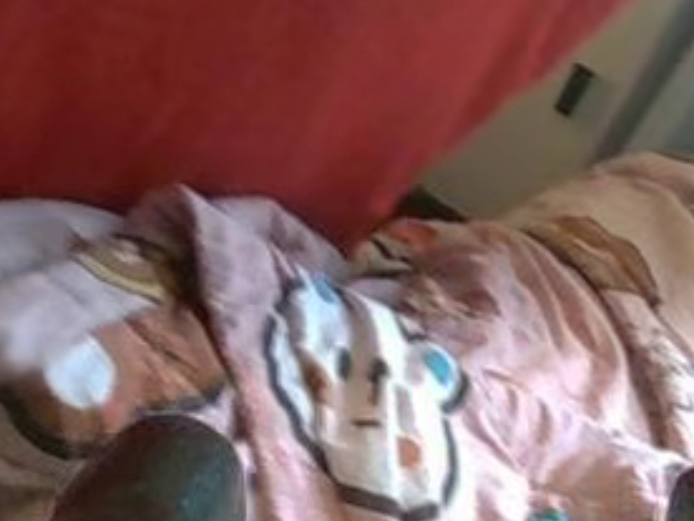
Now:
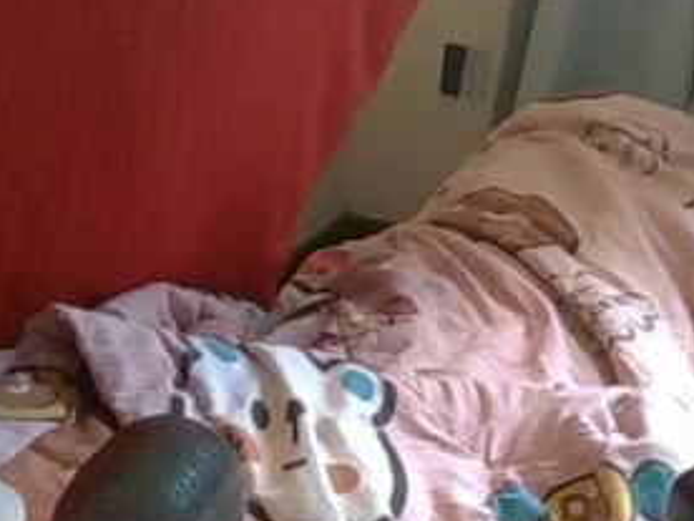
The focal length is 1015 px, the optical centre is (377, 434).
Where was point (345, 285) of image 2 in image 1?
[429, 263]
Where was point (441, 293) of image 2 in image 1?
[522, 303]
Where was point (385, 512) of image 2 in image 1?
[435, 498]
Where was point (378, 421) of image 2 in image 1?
[446, 408]
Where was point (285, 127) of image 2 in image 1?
[442, 93]
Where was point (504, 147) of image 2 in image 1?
[607, 183]
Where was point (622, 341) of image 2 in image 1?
[681, 410]
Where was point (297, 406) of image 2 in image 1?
[382, 367]
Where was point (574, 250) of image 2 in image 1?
[654, 306]
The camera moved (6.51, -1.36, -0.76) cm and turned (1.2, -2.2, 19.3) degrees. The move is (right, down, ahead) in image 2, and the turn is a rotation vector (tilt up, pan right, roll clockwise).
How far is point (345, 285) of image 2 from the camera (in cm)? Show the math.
Match in image 1: (429, 263)
Lens distortion: small
Without the rotation = (429, 263) rotated by (-1.2, 2.2, -19.3) degrees = (411, 270)
Shift in x = 411 - 345 = 66 px
Pixels from centre = 411 - 377 = 34 px
Depth = (focal length * move right - pixels from centre * move ahead) / shift = (1015 * 6.51 - 34 * (-0.76)) / 66 = (6607.65 - (-25.84)) / 66 = 6633.49 / 66 = 100.5 cm
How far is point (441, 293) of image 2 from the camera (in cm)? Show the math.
Match in image 1: (522, 303)
Lens distortion: small
Without the rotation = (522, 303) rotated by (-1.2, 2.2, -19.3) degrees = (513, 276)
Shift in x = 513 - 441 = 72 px
Pixels from centre = 513 - 377 = 136 px
Depth = (focal length * move right - pixels from centre * move ahead) / shift = (1015 * 6.51 - 136 * (-0.76)) / 72 = (6607.65 - (-103.36)) / 72 = 6711.01 / 72 = 93.2 cm
